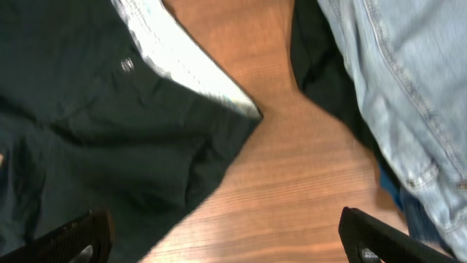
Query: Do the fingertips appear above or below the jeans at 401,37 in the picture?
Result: below
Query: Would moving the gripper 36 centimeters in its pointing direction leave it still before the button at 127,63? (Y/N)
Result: N
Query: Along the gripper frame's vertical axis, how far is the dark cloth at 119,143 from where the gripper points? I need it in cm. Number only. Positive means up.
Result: -9.6
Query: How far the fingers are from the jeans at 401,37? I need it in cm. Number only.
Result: 25.1
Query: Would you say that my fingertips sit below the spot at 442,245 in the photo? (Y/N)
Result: N
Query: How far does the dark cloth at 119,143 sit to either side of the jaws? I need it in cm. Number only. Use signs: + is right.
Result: -17.3
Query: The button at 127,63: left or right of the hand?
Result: left
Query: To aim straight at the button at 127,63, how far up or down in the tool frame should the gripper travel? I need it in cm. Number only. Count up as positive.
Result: 1.9
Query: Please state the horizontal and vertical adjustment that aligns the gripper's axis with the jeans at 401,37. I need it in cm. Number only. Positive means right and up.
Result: 16.7, 5.9
